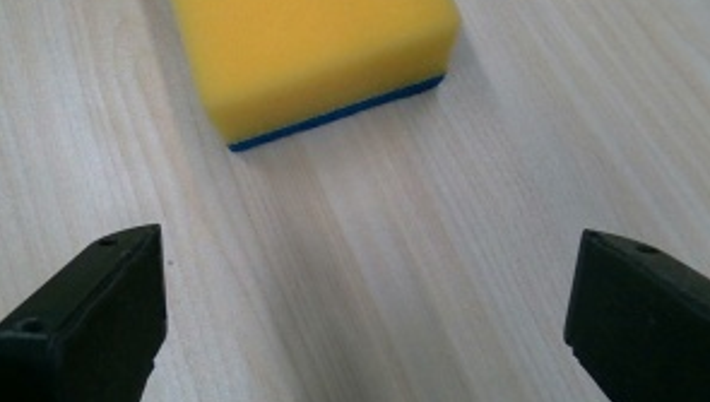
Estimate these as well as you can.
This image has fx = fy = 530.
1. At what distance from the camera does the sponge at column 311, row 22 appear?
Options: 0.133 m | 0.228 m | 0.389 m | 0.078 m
0.133 m
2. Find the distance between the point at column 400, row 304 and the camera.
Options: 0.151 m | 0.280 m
0.151 m
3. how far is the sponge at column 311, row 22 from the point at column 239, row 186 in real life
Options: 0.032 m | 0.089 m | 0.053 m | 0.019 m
0.053 m
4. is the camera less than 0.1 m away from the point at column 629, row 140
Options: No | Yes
No
